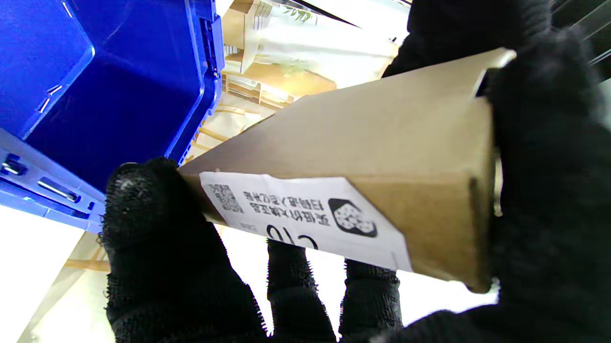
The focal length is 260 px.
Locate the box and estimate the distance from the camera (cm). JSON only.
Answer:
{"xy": [95, 71], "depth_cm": 29.4}

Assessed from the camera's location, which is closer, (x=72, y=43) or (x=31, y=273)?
(x=72, y=43)

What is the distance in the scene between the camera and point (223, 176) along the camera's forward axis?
0.283 feet

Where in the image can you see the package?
(363,138)

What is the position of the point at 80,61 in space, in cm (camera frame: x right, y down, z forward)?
(-25.1, -12.2, 28.4)

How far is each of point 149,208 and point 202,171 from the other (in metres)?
0.021

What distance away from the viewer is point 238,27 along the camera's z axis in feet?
3.641

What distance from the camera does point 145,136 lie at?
0.284 metres

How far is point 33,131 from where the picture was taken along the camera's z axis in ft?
0.835

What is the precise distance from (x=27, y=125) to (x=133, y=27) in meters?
0.143

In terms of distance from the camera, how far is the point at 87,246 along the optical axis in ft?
1.836

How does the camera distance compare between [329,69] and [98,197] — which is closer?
[98,197]

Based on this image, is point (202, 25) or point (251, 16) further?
point (251, 16)

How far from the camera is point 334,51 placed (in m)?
1.178

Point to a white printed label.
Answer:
[305, 215]

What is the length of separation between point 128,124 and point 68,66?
84mm

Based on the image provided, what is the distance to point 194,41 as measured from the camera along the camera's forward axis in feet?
0.834

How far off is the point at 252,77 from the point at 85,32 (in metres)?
0.700

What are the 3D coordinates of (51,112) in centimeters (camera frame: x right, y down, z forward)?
(-26.8, -6.3, 26.7)

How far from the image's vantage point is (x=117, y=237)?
82 millimetres
